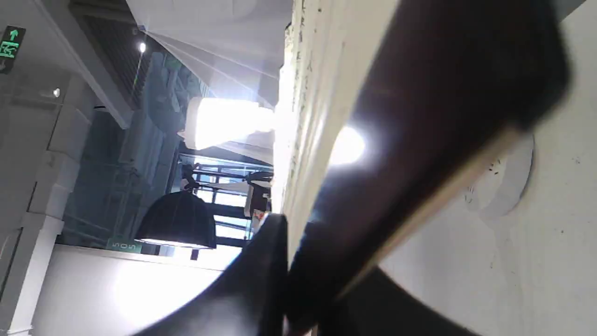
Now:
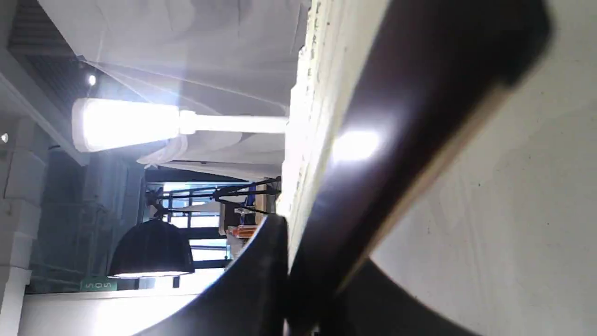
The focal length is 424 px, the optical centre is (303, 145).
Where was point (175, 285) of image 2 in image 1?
[193, 258]
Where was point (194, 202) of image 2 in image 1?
[222, 179]
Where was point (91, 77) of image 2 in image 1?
[142, 45]
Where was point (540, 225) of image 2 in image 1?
out of view
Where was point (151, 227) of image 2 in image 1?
[180, 198]
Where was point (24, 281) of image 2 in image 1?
[57, 231]
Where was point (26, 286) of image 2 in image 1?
[57, 236]
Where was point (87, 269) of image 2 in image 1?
[115, 228]
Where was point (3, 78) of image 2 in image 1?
[62, 36]
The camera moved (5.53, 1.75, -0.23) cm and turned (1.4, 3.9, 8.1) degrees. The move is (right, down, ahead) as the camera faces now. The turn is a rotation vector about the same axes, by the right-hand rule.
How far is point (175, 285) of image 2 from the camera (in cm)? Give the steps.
Match in image 1: (193, 258)
Lens distortion: small
With the camera's turn undone = (193, 258) rotated by (-1.4, -3.9, -8.1) degrees = (179, 288)
Parallax in x = 179 − 175 = 4 px, too small to triangulate
Depth by eye ≈ 472.8 cm
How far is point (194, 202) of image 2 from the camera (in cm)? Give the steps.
Match in image 1: (222, 179)
Lens distortion: small
With the camera's turn undone = (222, 179) rotated by (-1.4, -3.9, -8.1) degrees = (198, 203)
Parallax in x = 198 − 194 = 4 px, too small to triangulate
Depth by eye ≈ 479.5 cm
